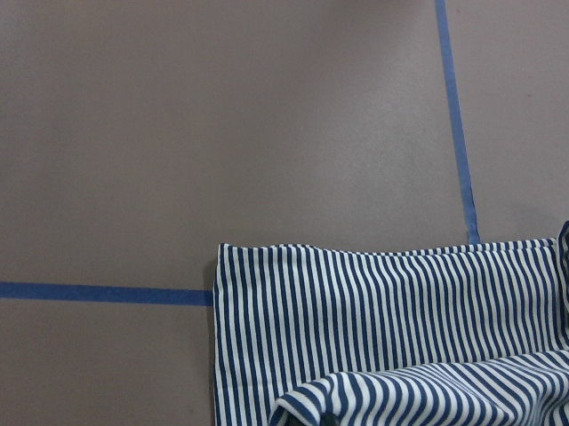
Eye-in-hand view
camera range to the point at (218, 265) (m): 0.268
the point at (178, 250) z distance from camera (m): 0.280
the point at (501, 405) depth value (m): 0.234
estimated 3D distance, the point at (282, 149) to the point at (364, 119) (m): 0.074
estimated 3D distance, the point at (218, 265) to the point at (501, 405) (m): 0.186
depth of the point at (136, 82) (m): 0.317
3D distance between the point at (178, 250) and the point at (136, 82) (m): 0.137
the point at (476, 283) camera depth (m): 0.288
